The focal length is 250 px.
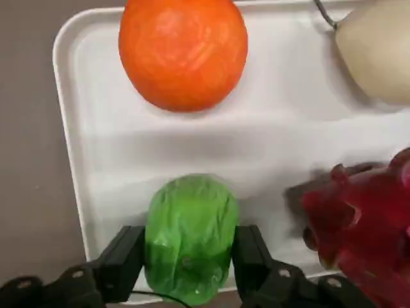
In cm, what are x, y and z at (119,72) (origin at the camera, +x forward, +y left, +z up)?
(17.9, 6.3, 6.1)

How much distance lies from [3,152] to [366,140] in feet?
0.936

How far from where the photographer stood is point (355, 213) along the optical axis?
5.79 inches

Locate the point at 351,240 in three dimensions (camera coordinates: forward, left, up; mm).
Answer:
(147, -87, -50)

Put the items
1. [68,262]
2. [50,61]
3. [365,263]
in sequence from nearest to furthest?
[365,263], [50,61], [68,262]

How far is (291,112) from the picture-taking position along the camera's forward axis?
197mm

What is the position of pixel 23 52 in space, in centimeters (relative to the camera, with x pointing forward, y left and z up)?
(17.2, 12.8, 7.2)

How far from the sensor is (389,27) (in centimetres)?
14.8

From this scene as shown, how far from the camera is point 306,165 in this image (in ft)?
0.671

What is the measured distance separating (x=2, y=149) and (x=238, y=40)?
0.594ft

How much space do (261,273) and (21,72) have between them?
0.201 meters

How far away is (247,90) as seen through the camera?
191 mm

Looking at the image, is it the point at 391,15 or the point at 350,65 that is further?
the point at 350,65

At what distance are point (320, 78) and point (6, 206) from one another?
0.261 meters

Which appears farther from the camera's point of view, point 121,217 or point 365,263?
point 121,217

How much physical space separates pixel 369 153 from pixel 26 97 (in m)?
0.273

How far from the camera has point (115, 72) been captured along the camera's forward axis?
0.178m

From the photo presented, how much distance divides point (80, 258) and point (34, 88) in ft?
0.439

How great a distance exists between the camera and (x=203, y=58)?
0.118 metres

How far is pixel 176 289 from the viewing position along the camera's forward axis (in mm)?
127

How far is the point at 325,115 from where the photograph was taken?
7.90 inches

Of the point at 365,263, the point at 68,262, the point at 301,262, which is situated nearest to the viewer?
the point at 365,263
